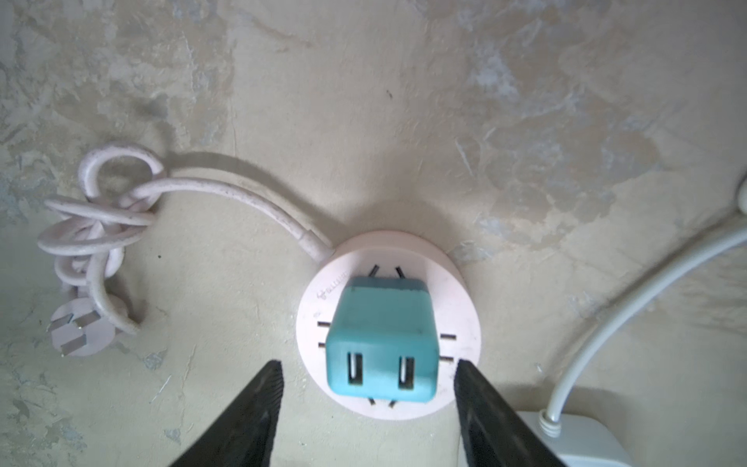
(1) Taking the teal square charger plug at <381, 343> as the reference, is the round pink power strip at <465, 319> closer or farther from the camera's point of view?
Solution: Farther
(2) Is the round pink power strip at <465, 319> positioned on the right of my jaws? (yes/no)
Solution: Yes
